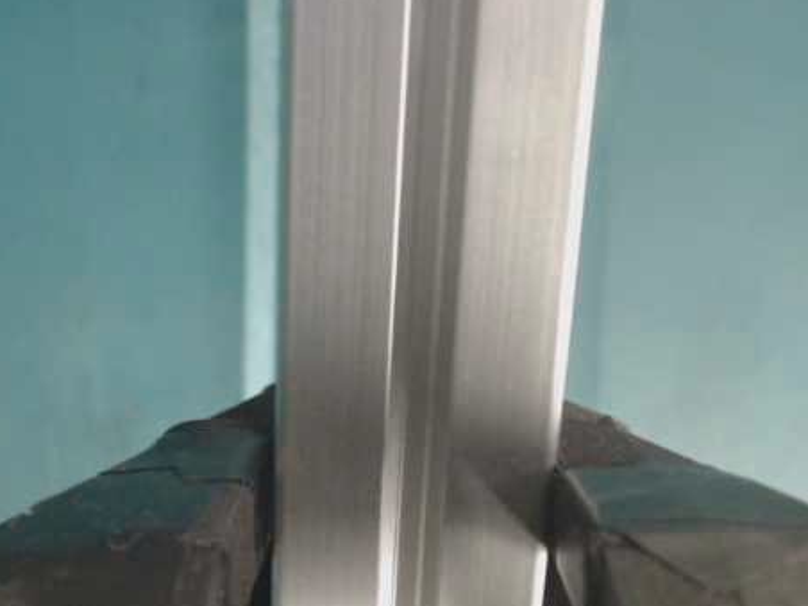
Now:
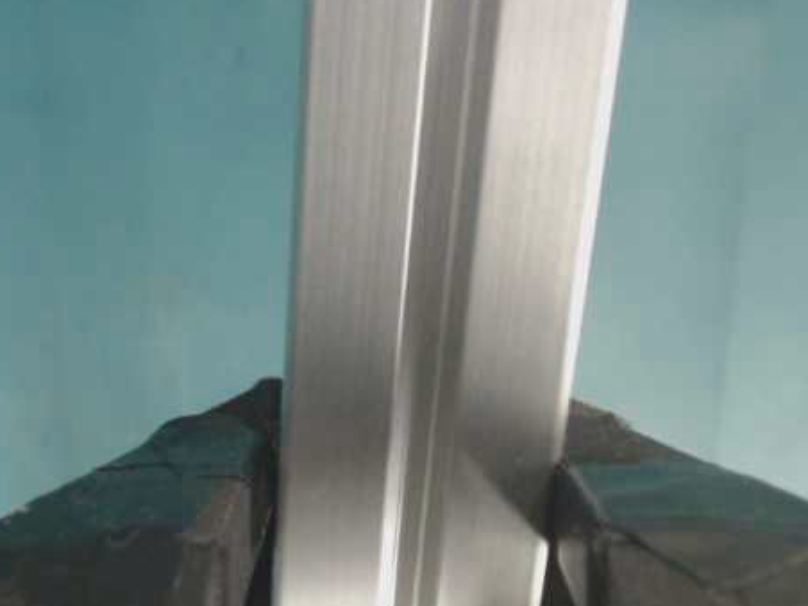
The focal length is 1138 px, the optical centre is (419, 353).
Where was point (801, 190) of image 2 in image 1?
[656, 196]
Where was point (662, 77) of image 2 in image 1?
hidden
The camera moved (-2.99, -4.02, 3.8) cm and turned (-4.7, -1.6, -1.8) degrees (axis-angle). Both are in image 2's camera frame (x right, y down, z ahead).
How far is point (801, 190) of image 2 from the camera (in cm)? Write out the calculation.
Match in image 1: (656, 196)
Lens distortion: small
With the camera's turn undone = (656, 196) rotated by (4.7, 1.6, 1.8) degrees = (700, 107)
Disparity in x = 700 - 801 = -101 px
Pixels from centre = 700 - 419 = 281 px
Depth = (focal length * move right - pixels from centre * move ahead) / disparity = (1138 * (-2.99) - 281 * 3.8) / (-101) = (-3402.62 - 1067.8) / (-101) = -4470.42 / (-101) = 44.3 cm
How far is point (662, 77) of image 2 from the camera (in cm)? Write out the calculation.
Match in image 1: hidden, so can't triangulate
Estimated depth ~ 42.6 cm
